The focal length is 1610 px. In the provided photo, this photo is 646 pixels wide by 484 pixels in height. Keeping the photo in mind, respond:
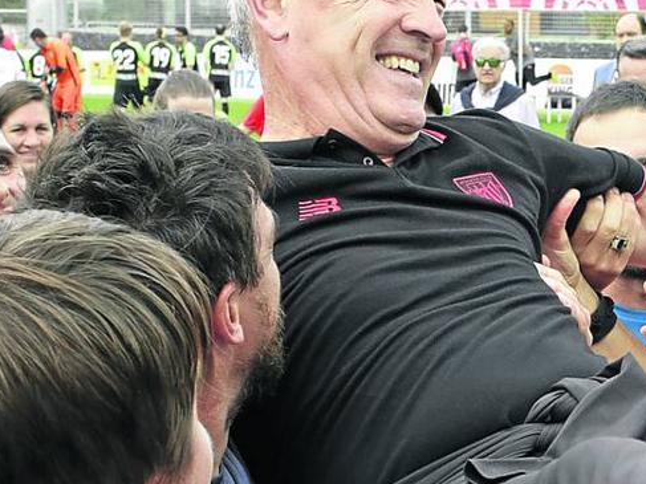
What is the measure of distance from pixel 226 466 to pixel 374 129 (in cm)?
77

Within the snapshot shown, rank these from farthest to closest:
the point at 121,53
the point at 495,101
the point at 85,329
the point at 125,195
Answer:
the point at 121,53 → the point at 495,101 → the point at 125,195 → the point at 85,329

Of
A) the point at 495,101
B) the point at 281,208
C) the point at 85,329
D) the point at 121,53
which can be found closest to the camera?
the point at 85,329

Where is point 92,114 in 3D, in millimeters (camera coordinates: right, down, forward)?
(-356, -196, 2486)

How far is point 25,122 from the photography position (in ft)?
20.8

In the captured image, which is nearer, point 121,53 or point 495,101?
point 495,101

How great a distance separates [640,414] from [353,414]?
51 centimetres

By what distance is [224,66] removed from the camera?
2724 cm

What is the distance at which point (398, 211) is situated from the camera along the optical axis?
2776 mm

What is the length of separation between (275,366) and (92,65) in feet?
104

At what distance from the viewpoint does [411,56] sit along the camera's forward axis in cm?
303

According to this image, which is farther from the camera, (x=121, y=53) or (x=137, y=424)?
(x=121, y=53)

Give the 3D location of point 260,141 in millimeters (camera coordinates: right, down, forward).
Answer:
(-117, -189, 3025)

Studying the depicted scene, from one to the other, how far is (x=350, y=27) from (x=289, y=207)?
0.43 metres

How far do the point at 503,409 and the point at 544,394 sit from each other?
74 mm

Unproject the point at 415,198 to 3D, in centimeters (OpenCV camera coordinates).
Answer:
(16, -8, 282)

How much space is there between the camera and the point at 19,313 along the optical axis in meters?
1.56

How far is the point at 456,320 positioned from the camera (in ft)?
8.57

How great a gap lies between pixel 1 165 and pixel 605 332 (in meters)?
1.69

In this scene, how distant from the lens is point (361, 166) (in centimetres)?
287

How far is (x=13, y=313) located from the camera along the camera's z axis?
5.13 feet

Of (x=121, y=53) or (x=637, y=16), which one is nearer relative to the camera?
(x=637, y=16)

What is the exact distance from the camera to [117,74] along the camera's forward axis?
24.1m
